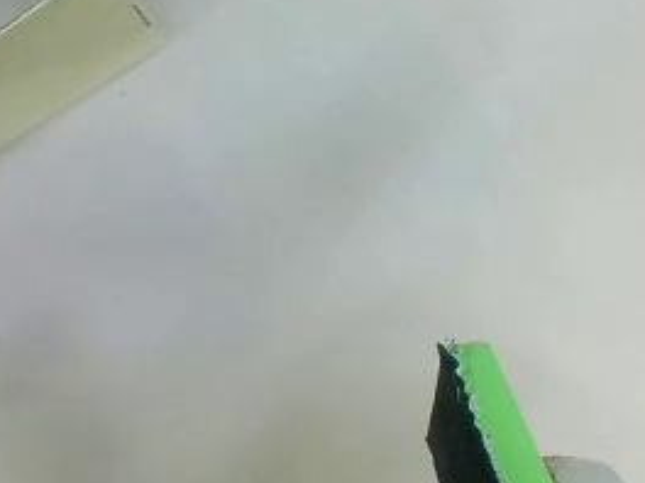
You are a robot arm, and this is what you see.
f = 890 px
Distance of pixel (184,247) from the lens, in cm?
Approx. 24.1 cm.

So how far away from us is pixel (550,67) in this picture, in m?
Approx. 0.243 m.

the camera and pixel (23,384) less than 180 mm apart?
No.

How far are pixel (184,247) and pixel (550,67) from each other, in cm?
Approx. 11.4 cm.

